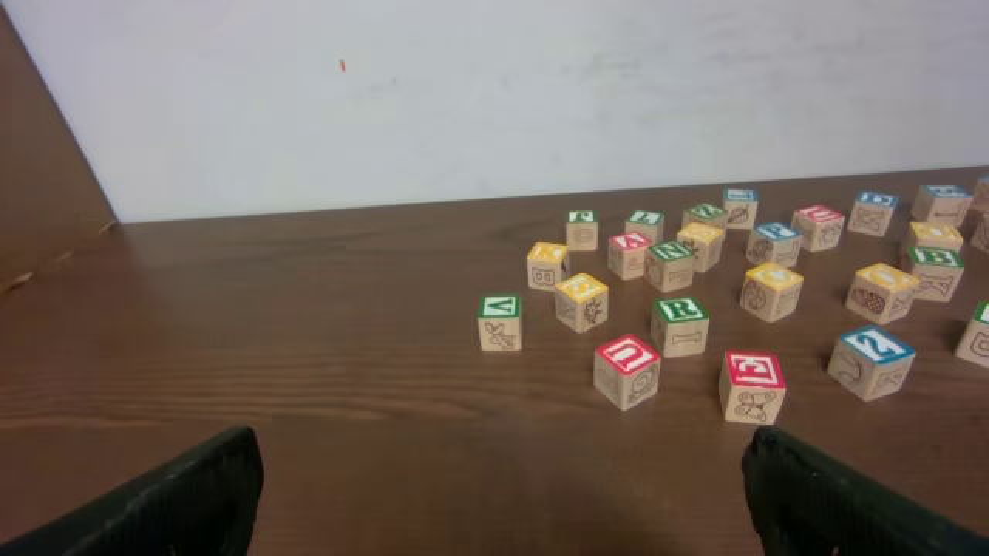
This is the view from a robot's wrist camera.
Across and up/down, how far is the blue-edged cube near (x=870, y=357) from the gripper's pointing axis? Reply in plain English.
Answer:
Aligning the claw with the blue-edged cube near (x=870, y=357) in the gripper's frame takes 219mm right and 98mm down.
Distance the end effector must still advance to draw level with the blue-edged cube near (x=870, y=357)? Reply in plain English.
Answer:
The remaining forward travel before the fingers are even with the blue-edged cube near (x=870, y=357) is 172mm.
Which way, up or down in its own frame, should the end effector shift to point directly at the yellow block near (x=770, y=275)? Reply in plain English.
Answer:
In the gripper's own frame, pointing straight at the yellow block near (x=770, y=275) requires the gripper to move down.
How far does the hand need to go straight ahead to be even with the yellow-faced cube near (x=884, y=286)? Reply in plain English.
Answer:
Measured along the approach axis, the fingertips are short of the yellow-faced cube near (x=884, y=286) by 242mm.
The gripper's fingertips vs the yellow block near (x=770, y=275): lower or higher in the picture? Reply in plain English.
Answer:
The gripper's fingertips are lower in the picture.
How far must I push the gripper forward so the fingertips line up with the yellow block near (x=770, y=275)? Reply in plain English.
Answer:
The along-axis distance from the fingertips to the yellow block near (x=770, y=275) works out to 265mm.
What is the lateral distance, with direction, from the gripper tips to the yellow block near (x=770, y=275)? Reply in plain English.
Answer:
Measured sideways from the fingers, the position of the yellow block near (x=770, y=275) is 203mm right.
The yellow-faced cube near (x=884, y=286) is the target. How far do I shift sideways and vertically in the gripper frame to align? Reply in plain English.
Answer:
The sideways and vertical offset from the gripper's axis to the yellow-faced cube near (x=884, y=286) is 272mm right and 87mm down.
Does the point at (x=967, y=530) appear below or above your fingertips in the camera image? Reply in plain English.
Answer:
In the camera image, the point at (x=967, y=530) is below the fingertips.
